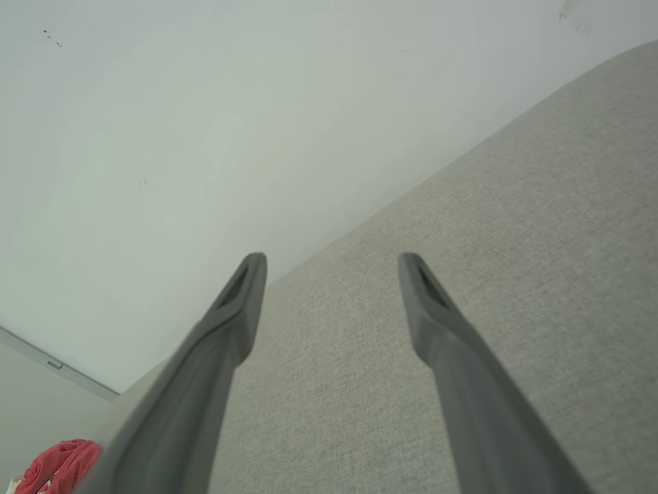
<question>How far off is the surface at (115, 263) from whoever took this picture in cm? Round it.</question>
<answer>Looks like 76 centimetres.</answer>
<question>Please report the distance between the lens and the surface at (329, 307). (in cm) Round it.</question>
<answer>It's 35 centimetres away.</answer>
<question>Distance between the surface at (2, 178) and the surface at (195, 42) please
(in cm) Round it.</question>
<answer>It comes to 52 centimetres.</answer>
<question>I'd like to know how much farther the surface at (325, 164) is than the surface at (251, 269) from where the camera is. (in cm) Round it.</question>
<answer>52 centimetres more distance.</answer>
